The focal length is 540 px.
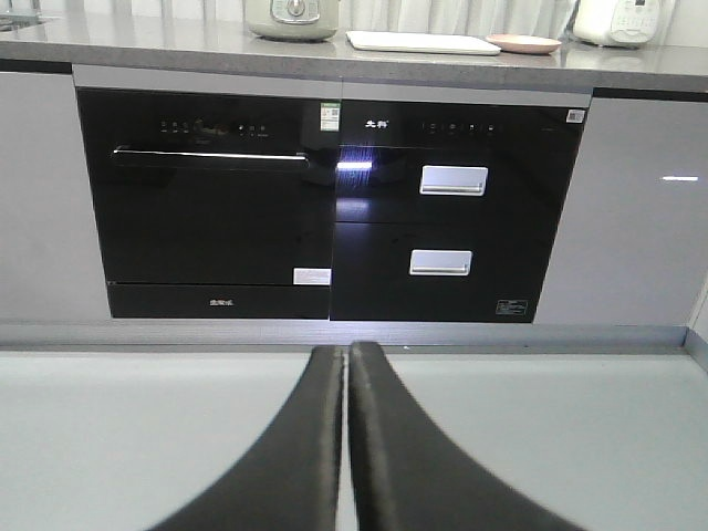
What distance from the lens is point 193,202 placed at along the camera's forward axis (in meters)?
1.343

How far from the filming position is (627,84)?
1267mm

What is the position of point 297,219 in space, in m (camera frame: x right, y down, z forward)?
(-0.112, -0.057, 1.387)

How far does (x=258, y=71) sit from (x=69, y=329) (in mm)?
877

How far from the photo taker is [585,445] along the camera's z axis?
4.322ft

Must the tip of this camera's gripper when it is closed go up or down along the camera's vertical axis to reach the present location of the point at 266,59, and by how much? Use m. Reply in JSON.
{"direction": "up", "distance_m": 0.429}

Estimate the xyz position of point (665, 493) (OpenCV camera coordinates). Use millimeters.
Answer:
(709, 552, 1203)

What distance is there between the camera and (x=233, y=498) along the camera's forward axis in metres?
0.065

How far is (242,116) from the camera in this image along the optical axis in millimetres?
1261

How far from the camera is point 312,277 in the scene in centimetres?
147.2

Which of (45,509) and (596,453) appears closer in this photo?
(45,509)

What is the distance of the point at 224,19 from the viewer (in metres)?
1.755

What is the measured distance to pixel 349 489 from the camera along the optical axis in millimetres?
1160

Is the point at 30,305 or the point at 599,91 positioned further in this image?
the point at 30,305

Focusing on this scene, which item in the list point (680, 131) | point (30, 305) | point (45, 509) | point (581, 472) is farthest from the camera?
point (30, 305)

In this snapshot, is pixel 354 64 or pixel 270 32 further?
pixel 270 32

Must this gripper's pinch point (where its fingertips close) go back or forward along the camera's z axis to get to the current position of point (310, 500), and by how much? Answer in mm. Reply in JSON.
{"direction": "back", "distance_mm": 57}

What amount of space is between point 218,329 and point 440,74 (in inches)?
35.15

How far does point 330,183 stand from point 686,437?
108.0 cm

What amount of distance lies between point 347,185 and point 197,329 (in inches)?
23.36

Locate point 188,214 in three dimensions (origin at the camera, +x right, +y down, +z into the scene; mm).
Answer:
(-377, -69, 1354)

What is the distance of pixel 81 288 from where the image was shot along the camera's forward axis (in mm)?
1437

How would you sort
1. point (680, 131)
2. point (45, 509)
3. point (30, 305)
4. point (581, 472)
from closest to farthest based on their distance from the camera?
point (45, 509), point (581, 472), point (680, 131), point (30, 305)

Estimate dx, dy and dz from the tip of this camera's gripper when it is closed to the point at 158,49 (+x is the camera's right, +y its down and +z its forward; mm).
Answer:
(-392, -444, 1063)

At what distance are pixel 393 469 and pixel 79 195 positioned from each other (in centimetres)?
140.2

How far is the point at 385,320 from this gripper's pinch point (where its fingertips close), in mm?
1458

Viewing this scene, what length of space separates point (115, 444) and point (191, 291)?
40.7 cm
